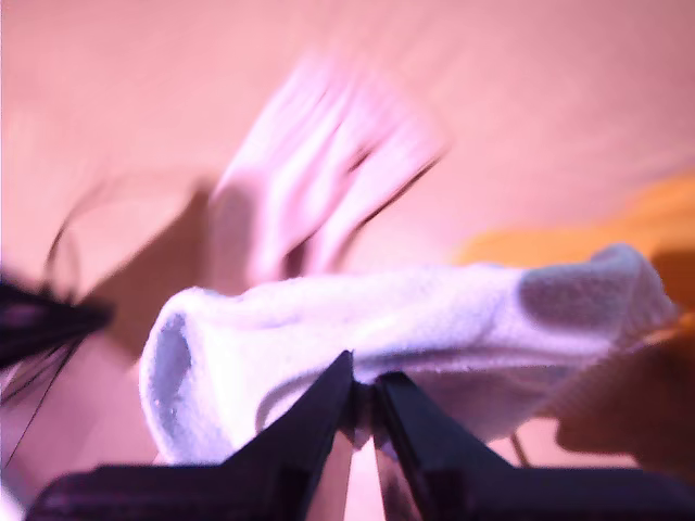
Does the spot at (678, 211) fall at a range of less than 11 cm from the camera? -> No
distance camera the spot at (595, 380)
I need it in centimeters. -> About 26.9 cm.
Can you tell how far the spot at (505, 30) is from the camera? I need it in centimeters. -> Close to 31.0 cm.
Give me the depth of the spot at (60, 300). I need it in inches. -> 8.8 in or so.
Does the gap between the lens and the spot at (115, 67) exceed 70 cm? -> No
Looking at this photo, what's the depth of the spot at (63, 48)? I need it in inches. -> Roughly 17.4 in.
